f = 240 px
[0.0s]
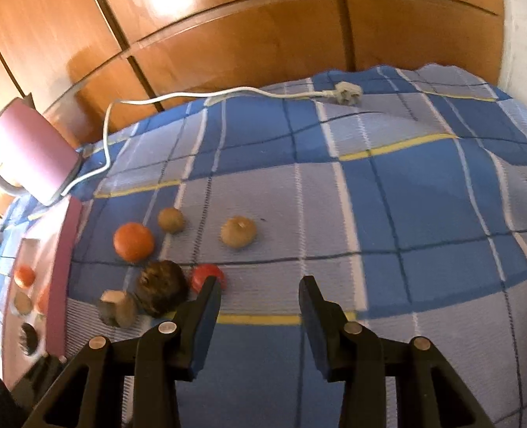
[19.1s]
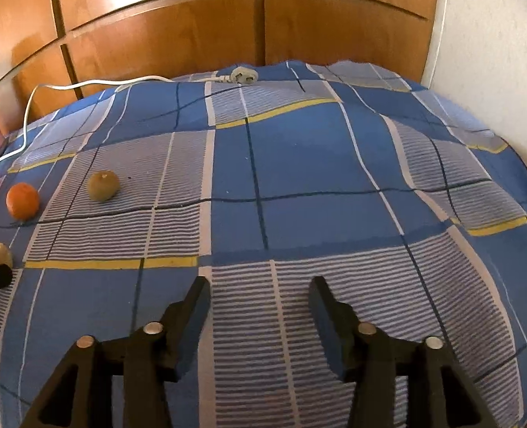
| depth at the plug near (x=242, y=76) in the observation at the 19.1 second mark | 29.0 cm |
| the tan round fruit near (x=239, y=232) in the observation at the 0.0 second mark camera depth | 18.9 cm |
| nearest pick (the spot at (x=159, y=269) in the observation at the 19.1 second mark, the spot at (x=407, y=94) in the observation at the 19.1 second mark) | the spot at (x=159, y=269) in the observation at the 19.1 second mark |
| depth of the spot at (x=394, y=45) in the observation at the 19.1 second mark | 36.3 cm |
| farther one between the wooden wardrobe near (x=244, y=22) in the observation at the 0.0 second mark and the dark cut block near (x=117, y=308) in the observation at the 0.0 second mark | the wooden wardrobe |
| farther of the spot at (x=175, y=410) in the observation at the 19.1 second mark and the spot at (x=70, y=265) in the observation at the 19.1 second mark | the spot at (x=70, y=265) in the observation at the 19.1 second mark |
